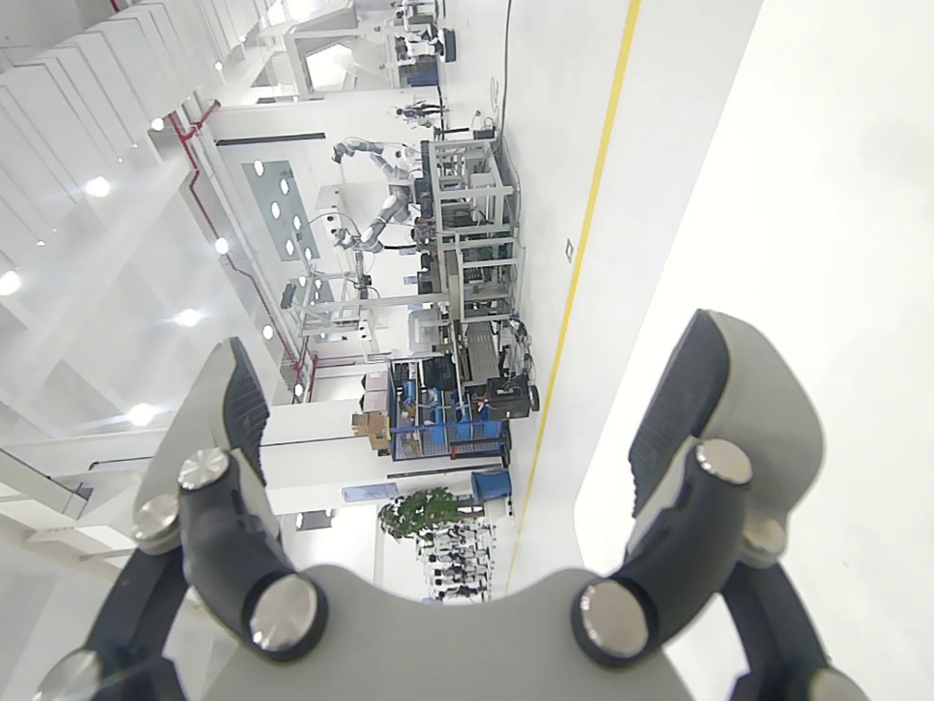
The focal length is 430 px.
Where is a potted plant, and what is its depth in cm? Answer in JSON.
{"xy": [418, 513], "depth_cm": 595.3}
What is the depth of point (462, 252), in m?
4.416
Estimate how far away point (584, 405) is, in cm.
280.2
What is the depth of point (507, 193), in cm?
401.7
